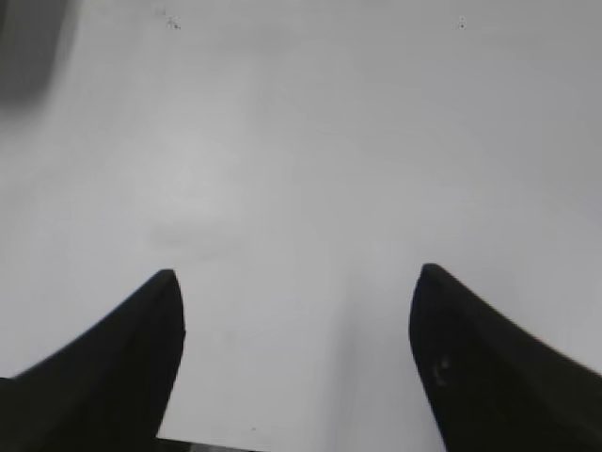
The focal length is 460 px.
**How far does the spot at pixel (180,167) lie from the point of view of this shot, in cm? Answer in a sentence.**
Along the camera's viewing axis, the spot at pixel (180,167) is 32.8 cm out.

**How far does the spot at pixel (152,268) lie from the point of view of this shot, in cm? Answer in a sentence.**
Along the camera's viewing axis, the spot at pixel (152,268) is 31.9 cm out.

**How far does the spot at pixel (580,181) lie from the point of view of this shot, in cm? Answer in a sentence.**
Along the camera's viewing axis, the spot at pixel (580,181) is 32.1 cm out.

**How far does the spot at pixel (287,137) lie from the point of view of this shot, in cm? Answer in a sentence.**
Along the camera's viewing axis, the spot at pixel (287,137) is 32.9 cm out.

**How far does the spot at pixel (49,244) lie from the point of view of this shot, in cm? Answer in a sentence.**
Along the camera's viewing axis, the spot at pixel (49,244) is 32.4 cm out.

